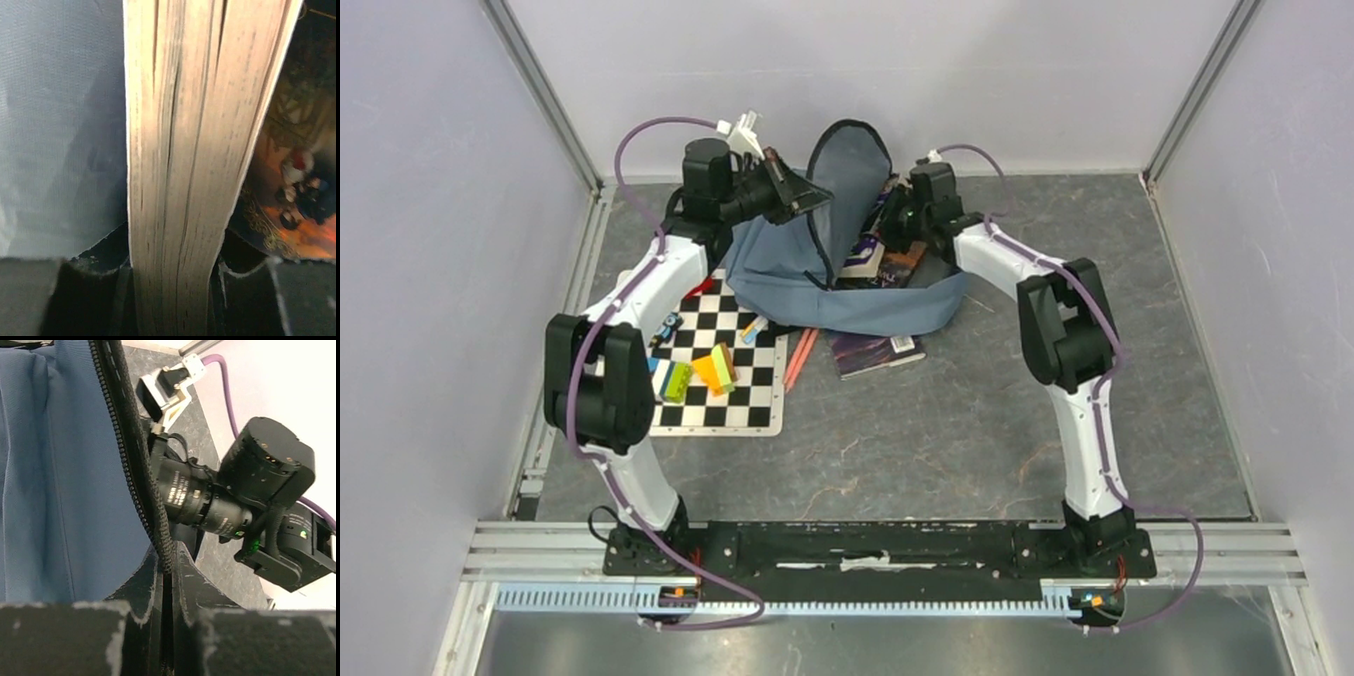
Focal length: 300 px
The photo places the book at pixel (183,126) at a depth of 6 cm.
